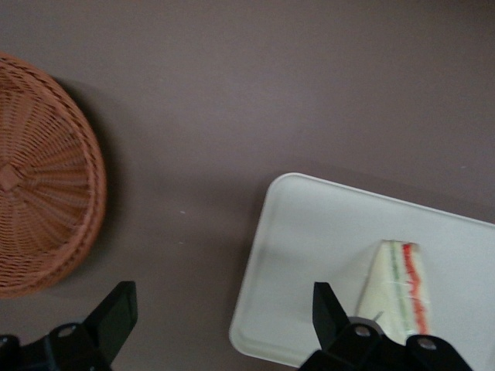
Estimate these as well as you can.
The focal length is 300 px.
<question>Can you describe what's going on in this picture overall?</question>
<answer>The camera looks down on a plain grey-brown surface with a round woven item on the left and a white tray on the right. A pale wedge with red and green stripes, which looks like a sandwich, rests on the tray. Black gripper parts poke in along the bottom edge.</answer>
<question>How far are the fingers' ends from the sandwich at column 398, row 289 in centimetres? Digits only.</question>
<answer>26.1</answer>
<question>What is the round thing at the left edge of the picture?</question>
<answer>It is a brown woven wicker basket or shallow dish.</answer>
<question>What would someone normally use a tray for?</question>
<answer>A tray is normally used for carrying or serving food and other items.</answer>
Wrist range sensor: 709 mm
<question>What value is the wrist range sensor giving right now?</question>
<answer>709 mm</answer>
